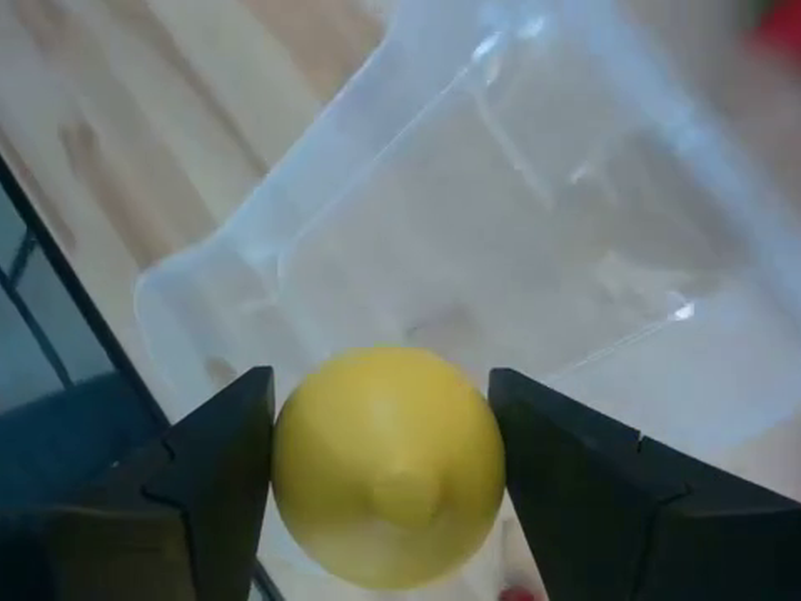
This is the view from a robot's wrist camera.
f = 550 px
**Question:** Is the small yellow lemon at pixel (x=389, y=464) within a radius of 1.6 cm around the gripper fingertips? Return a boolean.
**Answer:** False

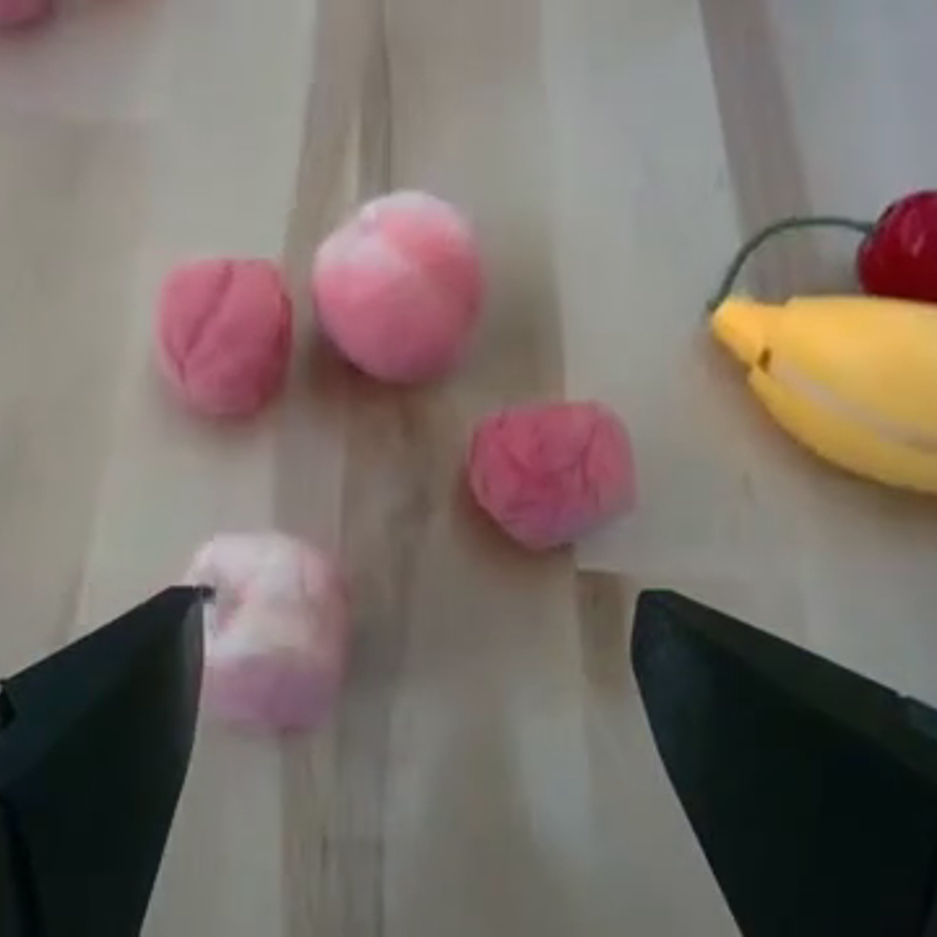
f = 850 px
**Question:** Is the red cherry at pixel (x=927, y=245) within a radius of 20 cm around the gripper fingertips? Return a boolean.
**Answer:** True

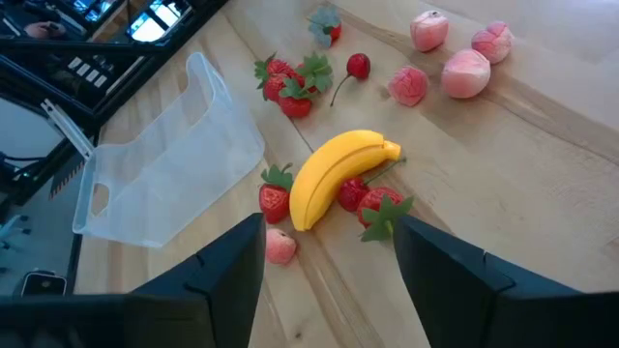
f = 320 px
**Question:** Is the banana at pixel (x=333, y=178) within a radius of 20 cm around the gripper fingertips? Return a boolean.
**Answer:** True

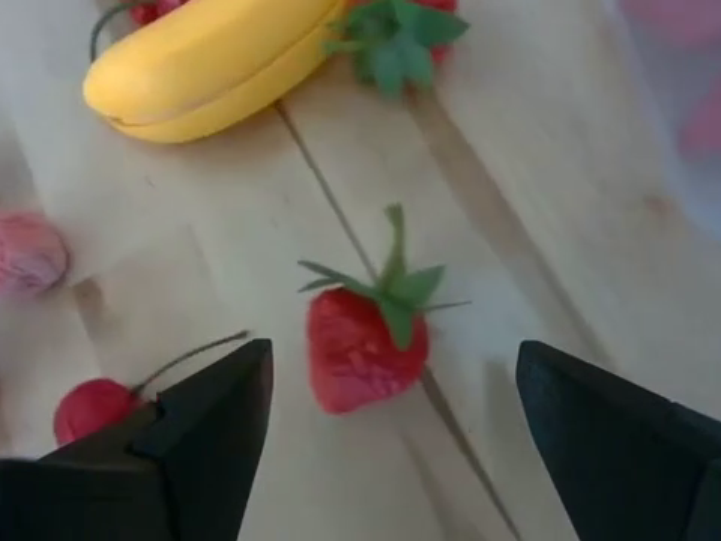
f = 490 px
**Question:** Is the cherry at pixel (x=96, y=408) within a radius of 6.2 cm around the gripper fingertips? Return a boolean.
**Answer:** False

